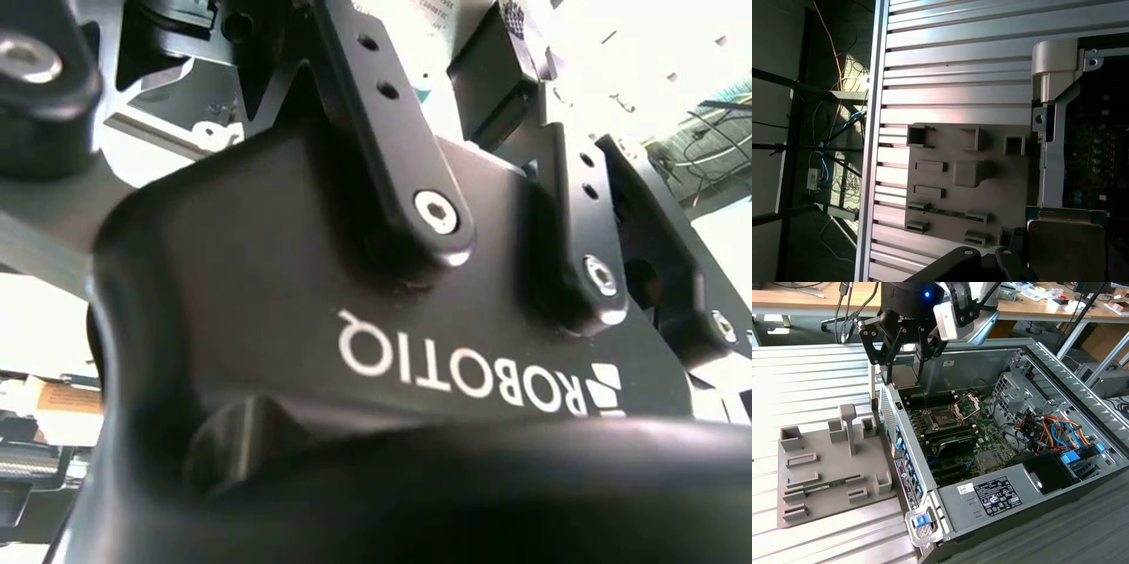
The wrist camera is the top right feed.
Q1. Looking at this photo, what's the depth of point (x=1027, y=68)?
A1. Approx. 12.6 inches.

Q2. does the camera sit more than 36 inches from point (x=908, y=97)
A2. Nope.

Q3. Could you work out the distance between point (x=974, y=115) and point (x=1027, y=68)?
A3. Approx. 3.9 inches.

Q4. distance from camera to point (x=933, y=48)?
A4. Approx. 15.0 inches.

Q5. Guess how far point (x=939, y=31) is from the lens.
A5. Approx. 15.0 inches.

Q6. distance camera point (x=903, y=269)
A6. Approx. 15.4 inches.

Q7. Can you measure point (x=933, y=48) to point (x=939, y=31)?
A7. Approx. 1.1 inches.

